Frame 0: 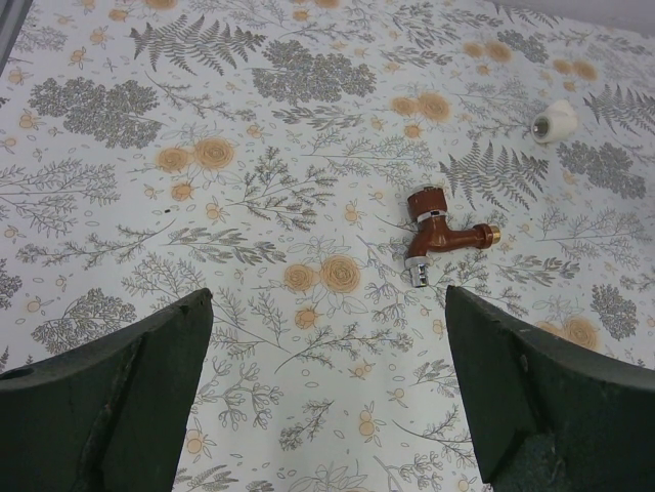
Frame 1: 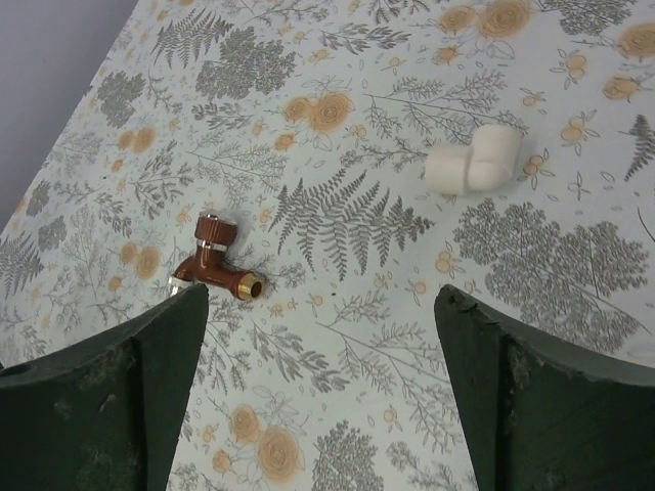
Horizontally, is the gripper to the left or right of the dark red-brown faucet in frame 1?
Right.

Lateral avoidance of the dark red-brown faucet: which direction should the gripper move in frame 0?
Left.

